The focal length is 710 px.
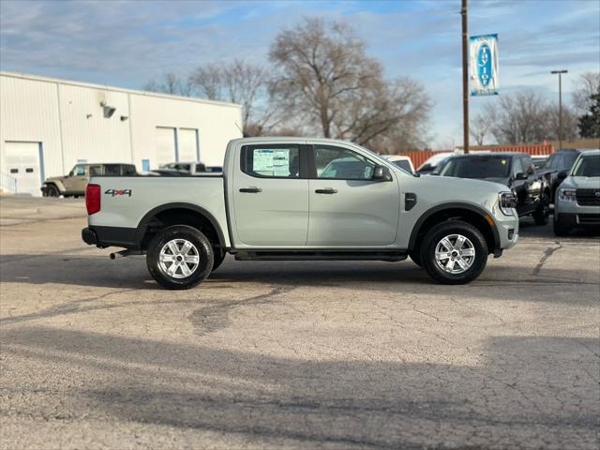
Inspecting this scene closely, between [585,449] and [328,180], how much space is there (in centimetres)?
546

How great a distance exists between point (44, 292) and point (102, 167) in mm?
25695

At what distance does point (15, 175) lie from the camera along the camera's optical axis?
3794cm

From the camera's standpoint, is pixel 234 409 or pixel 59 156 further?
pixel 59 156

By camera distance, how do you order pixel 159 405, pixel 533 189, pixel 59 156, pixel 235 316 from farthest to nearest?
1. pixel 59 156
2. pixel 533 189
3. pixel 235 316
4. pixel 159 405

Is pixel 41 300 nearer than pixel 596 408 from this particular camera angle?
No

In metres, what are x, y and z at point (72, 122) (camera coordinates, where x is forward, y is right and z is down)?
(41.78, -13.30, -6.01)

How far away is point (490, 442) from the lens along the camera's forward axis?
409cm

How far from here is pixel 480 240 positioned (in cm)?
892

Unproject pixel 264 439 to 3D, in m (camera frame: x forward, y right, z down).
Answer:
(4.19, -0.21, 1.26)

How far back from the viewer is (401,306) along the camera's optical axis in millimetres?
7879

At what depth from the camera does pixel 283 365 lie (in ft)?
18.7

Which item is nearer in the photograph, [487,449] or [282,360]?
[487,449]

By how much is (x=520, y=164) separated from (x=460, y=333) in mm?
9456

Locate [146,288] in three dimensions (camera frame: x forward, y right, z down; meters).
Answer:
(9.39, -2.02, 0.83)

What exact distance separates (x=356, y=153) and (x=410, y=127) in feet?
202

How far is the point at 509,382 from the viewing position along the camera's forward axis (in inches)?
204

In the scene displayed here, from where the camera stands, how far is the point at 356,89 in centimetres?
6781

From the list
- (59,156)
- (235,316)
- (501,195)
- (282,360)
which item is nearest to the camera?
(282,360)

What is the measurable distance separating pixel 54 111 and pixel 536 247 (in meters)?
33.6

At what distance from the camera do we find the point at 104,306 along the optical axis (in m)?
8.24

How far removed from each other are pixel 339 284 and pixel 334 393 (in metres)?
4.41

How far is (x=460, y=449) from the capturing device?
399 centimetres
